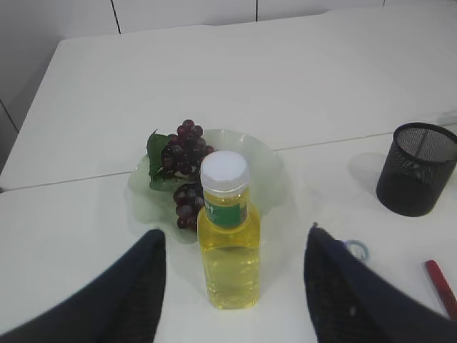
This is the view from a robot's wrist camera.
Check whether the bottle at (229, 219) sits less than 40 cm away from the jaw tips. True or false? True
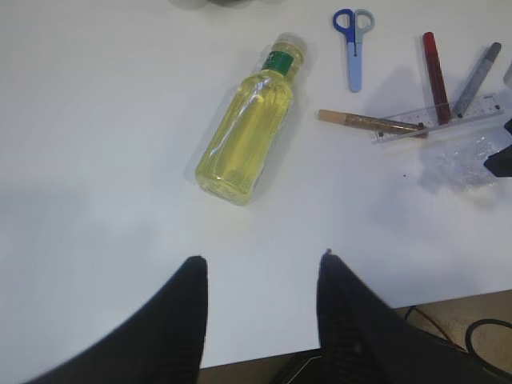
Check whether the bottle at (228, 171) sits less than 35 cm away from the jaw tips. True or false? True
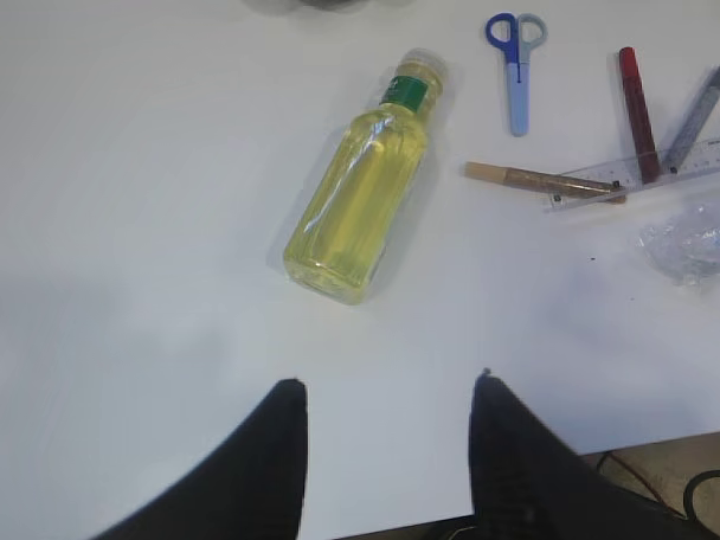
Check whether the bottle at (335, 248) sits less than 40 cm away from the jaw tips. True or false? True
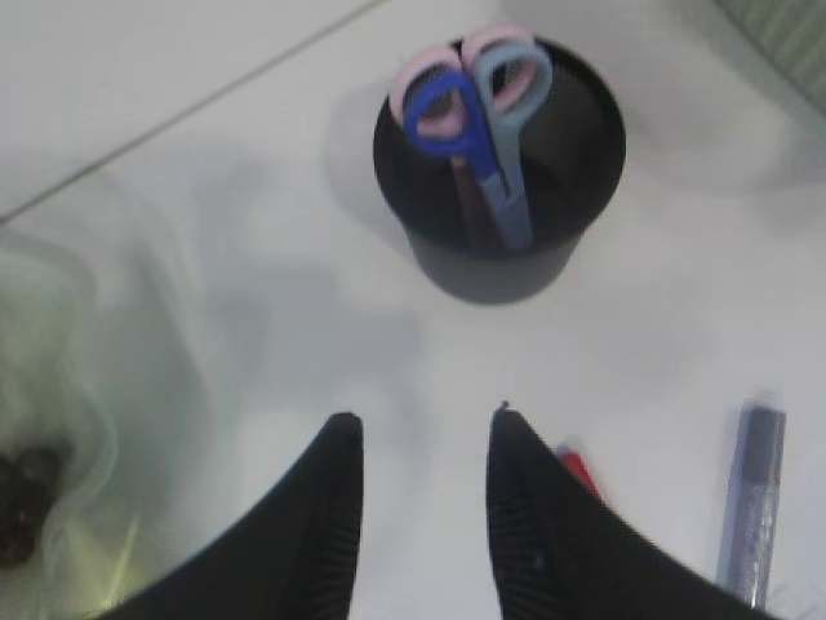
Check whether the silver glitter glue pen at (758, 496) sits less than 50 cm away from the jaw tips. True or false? True
